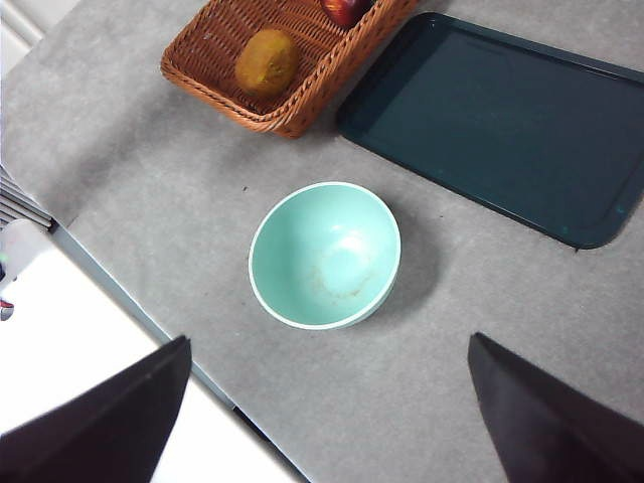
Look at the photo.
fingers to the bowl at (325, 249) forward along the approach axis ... 10 inches
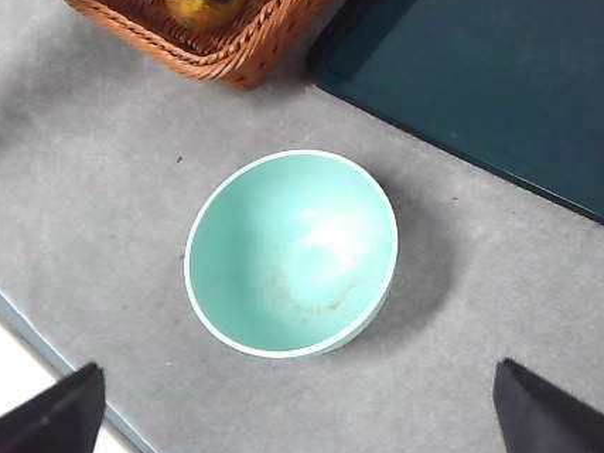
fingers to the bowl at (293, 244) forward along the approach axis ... 10 inches
